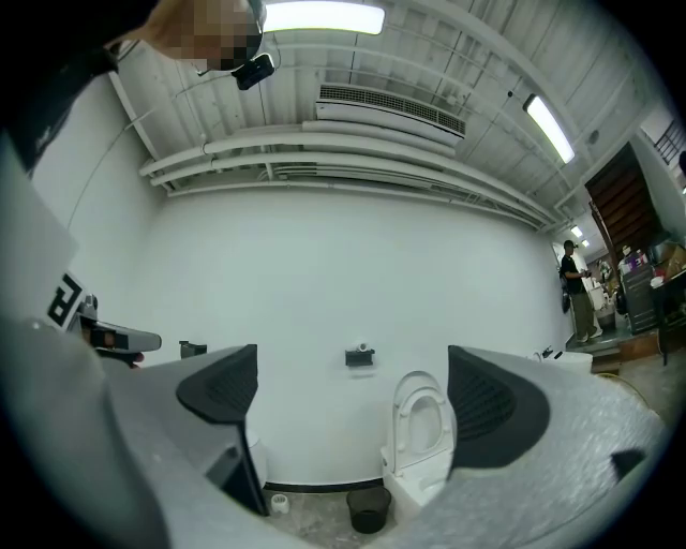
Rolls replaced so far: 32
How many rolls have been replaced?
So far, 32 rolls have been replaced.
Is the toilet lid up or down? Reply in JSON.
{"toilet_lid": "up"}
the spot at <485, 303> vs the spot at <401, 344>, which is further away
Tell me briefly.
I think the spot at <485, 303>.
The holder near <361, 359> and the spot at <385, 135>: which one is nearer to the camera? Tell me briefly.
That's the holder near <361, 359>.
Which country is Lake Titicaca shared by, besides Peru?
Bolivia
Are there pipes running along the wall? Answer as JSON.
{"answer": "yes"}
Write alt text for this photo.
A fisheye view from between two gripper jaws shows a white-walled room with a toilet, a dark bin and a person standing in the background.
